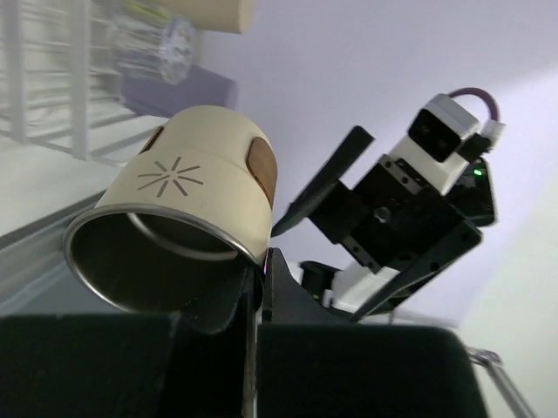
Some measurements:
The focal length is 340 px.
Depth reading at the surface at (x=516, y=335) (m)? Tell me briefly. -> Depth: 1.034 m.
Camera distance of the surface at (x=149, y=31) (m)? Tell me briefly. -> About 0.343 m from the camera.
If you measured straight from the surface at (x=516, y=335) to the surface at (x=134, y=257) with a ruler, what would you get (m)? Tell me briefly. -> About 1.237 m, straight-line.
